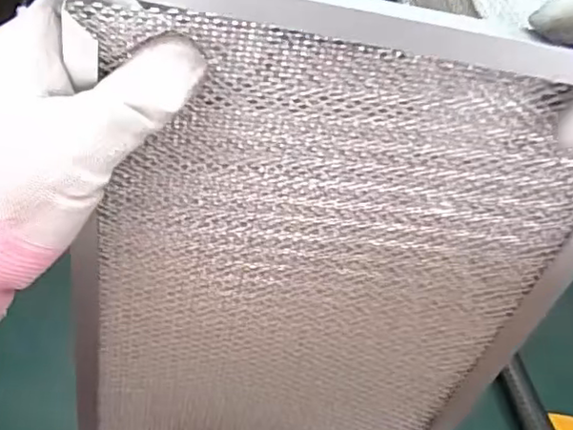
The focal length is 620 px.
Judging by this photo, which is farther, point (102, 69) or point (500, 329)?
point (500, 329)

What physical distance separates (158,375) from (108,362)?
0.100ft

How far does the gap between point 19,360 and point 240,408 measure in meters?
0.155

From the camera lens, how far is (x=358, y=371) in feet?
1.156

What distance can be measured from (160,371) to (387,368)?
11.9 cm

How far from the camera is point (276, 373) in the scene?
0.356m

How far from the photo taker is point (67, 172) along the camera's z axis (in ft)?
0.601

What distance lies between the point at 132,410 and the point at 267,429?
0.274ft

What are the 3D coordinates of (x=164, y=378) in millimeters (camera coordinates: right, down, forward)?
(-69, 89, 340)

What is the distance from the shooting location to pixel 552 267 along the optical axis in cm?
27.7

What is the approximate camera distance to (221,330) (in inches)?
12.89

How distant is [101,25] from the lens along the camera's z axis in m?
0.193

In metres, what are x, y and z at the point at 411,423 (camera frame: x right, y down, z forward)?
(0.065, 0.115, 0.371)

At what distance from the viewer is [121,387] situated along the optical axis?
0.341 m

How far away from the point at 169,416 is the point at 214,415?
2.7 cm

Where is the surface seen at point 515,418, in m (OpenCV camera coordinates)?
(0.160, 0.147, 0.502)

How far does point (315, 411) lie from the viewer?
1.242 ft

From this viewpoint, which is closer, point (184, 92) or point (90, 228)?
point (184, 92)

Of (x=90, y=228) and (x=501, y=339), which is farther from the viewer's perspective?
(x=501, y=339)

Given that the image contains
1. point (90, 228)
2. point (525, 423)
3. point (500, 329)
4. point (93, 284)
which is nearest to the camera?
point (90, 228)

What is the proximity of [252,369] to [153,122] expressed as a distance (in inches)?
7.66

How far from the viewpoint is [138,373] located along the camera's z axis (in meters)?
0.333

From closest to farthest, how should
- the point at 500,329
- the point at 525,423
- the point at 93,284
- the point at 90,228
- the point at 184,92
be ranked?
the point at 184,92 < the point at 90,228 < the point at 93,284 < the point at 500,329 < the point at 525,423
